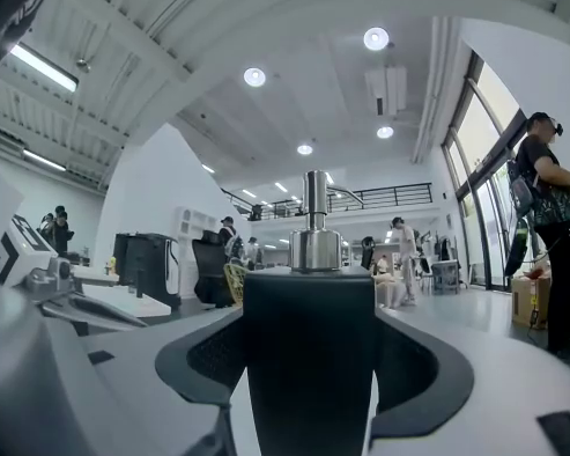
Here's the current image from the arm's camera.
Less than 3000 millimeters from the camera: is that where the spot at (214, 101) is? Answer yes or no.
no
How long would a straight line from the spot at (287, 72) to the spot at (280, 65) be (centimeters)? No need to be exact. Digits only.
26
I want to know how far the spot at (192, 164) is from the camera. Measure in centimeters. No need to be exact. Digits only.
400
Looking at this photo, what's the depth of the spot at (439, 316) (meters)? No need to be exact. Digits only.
1.60
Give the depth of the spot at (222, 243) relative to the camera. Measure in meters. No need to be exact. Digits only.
2.25
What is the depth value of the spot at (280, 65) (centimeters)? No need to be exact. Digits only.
340
